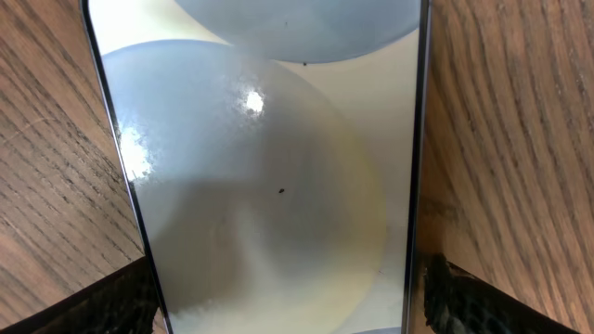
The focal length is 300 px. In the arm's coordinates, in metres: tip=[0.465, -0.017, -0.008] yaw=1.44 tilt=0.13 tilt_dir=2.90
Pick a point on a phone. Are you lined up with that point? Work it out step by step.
Phone: at (264, 89)
Spot straight below the gripper: (294, 274)
Gap right in the picture ≈ -0.007 m
Gap up in the picture ≈ 0.057 m
Picture right, in the arm's axes = (cos(yaw), sin(yaw)) = (cos(1.44), sin(1.44)) = (0.130, 0.991)
Picture up, in the arm's axes = (-sin(yaw), cos(yaw)) = (-0.991, 0.130)
Move = gap right × picture right + gap up × picture up = -0.007 × (0.130, 0.991) + 0.057 × (-0.991, 0.130) = (-0.057, 0.000) m
New position = tip + move = (0.465, -0.017) + (-0.057, 0.000) = (0.408, -0.017) m
Length of the move = √((-0.057)² + 0.000²) = 0.057 m
Lined up (within 0.02 m)? 0.057 ≥ 0.02, so no
